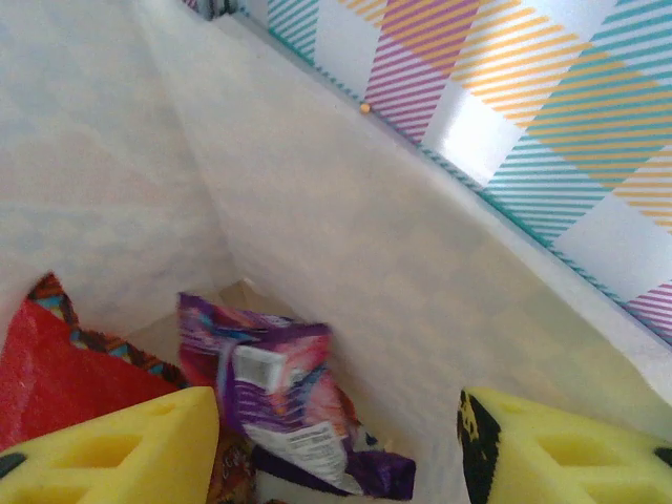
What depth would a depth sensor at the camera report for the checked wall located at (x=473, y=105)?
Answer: The checked wall located at (x=473, y=105) sits 39 centimetres from the camera.
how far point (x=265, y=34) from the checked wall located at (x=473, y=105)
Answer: The 3D distance between point (x=265, y=34) and the checked wall located at (x=473, y=105) comes to 30 centimetres.
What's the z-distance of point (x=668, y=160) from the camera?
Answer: From the viewpoint of this photo, point (x=668, y=160) is 30 centimetres away.
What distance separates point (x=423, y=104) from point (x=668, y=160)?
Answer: From point (x=423, y=104) to point (x=668, y=160) it is 22 centimetres.
